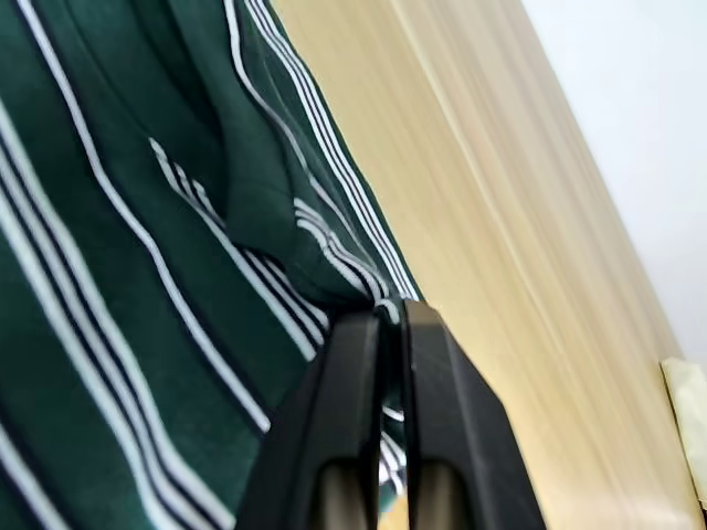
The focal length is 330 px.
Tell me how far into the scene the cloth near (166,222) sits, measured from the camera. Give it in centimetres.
Looks like 10.1 cm.

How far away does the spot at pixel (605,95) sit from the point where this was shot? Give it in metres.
About 0.538 m.

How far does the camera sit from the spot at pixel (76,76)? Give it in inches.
3.8 in from the camera.

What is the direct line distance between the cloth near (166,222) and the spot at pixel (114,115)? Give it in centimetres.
Best guess: 3.7 cm.

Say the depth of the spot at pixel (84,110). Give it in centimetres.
9.6 cm, roughly.

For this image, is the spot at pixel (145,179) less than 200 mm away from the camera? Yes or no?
yes

